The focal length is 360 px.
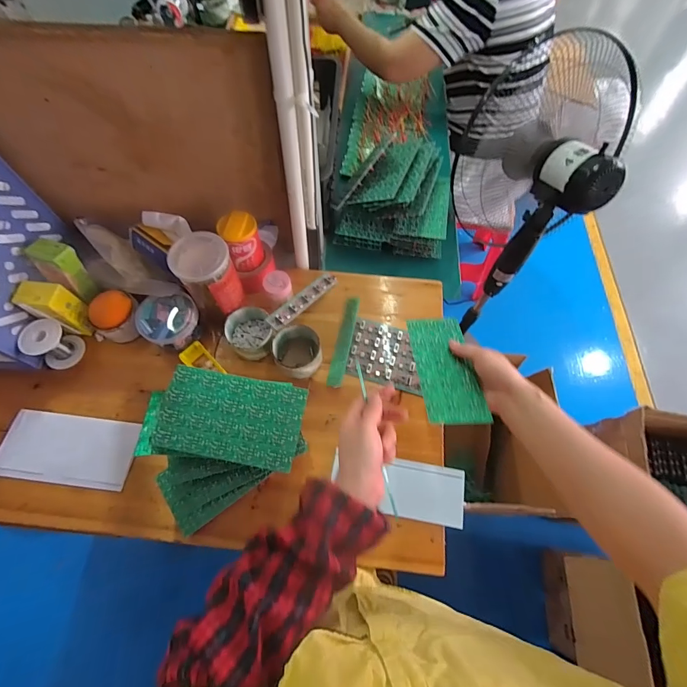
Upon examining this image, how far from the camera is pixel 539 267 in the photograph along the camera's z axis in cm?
183.1

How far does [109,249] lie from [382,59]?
79.8 centimetres

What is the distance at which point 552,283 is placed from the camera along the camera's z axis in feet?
5.855

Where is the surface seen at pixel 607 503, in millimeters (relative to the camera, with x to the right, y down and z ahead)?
(258, 156, 353)

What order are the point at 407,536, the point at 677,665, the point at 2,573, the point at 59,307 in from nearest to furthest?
1. the point at 677,665
2. the point at 407,536
3. the point at 59,307
4. the point at 2,573

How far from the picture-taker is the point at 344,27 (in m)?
0.924

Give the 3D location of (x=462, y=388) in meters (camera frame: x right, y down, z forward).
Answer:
(0.152, 0.058, 0.465)

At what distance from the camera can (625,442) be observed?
925 millimetres

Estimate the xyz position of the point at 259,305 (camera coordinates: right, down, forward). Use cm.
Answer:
(-16.3, -7.4, 70.0)

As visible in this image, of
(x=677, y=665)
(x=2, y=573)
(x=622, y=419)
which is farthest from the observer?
(x=2, y=573)

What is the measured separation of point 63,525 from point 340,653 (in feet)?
1.632

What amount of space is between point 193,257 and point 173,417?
240mm

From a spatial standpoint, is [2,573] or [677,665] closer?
[677,665]

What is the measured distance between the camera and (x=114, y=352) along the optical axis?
2.122 ft

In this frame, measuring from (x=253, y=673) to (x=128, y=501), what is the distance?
37.6 cm

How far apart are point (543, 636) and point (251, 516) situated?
3.915ft

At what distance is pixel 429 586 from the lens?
1403mm

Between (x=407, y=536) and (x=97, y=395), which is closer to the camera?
(x=407, y=536)

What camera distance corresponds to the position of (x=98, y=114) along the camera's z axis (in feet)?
1.711

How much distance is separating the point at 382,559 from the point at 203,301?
1.606 ft

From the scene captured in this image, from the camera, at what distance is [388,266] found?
2.625ft

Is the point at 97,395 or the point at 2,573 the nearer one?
the point at 97,395

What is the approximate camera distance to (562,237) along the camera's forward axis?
5.755ft
